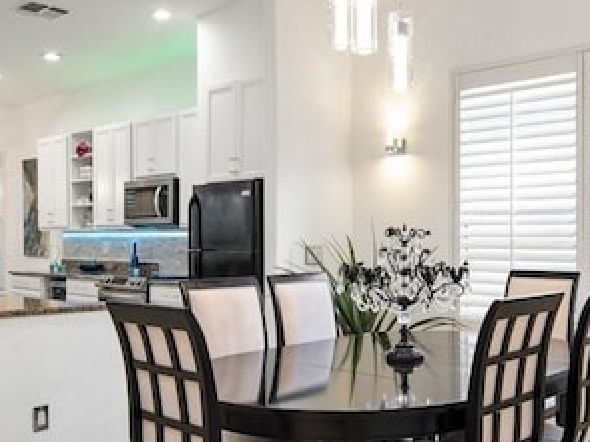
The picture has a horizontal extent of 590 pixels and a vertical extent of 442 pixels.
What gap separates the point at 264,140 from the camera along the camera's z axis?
193 inches

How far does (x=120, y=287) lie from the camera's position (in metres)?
5.95

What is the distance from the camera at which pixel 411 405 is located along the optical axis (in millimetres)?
2014

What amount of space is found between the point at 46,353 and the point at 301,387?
6.19ft

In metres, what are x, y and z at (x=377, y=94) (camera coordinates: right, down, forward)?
(0.60, -0.89, 5.15)

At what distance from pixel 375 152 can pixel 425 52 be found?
760 mm

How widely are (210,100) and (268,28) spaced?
771 mm

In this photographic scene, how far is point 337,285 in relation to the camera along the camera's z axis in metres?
4.74

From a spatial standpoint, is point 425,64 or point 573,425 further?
point 425,64

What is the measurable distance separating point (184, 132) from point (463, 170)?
2.59 metres

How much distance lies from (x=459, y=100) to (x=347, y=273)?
7.39ft

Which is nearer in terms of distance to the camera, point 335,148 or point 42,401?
point 42,401

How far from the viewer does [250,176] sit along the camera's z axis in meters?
5.04

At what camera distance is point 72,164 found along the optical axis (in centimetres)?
781

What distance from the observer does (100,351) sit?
3.87 metres

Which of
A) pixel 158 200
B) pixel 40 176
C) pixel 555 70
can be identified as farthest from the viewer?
pixel 40 176

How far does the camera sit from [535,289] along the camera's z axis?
345 cm

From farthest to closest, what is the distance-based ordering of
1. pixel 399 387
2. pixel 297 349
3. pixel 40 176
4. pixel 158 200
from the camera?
pixel 40 176
pixel 158 200
pixel 297 349
pixel 399 387

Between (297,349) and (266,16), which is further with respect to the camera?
(266,16)

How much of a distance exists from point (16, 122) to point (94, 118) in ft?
5.89

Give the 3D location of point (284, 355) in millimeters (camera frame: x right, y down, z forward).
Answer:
(-40, 551, 2892)

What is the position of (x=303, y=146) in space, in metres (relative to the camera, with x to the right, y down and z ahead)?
(0.07, -0.50, 4.96)

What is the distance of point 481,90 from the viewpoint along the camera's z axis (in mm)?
4577
